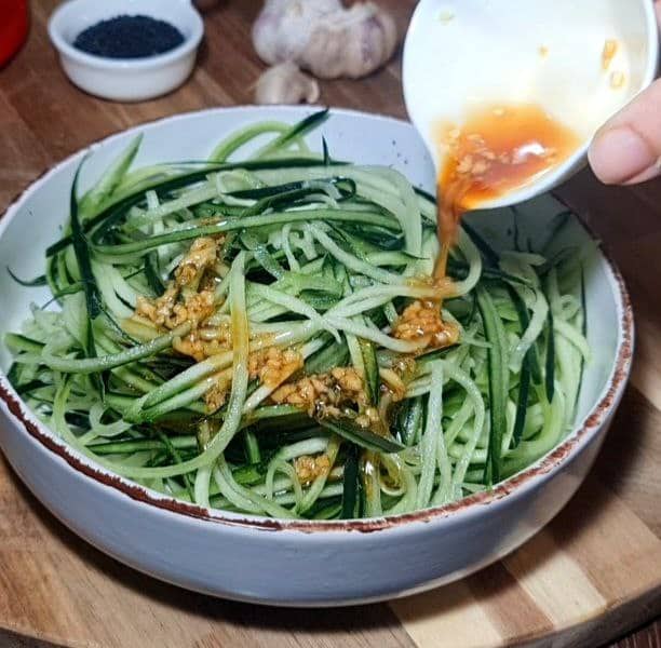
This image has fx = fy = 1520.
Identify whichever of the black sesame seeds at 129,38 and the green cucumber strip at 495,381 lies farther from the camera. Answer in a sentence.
It's the black sesame seeds.
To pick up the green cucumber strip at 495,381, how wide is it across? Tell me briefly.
Just about 6 millimeters.
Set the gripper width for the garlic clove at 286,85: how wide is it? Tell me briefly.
18 millimeters, roughly.
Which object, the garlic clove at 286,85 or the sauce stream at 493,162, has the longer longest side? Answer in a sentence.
The sauce stream is physically larger.
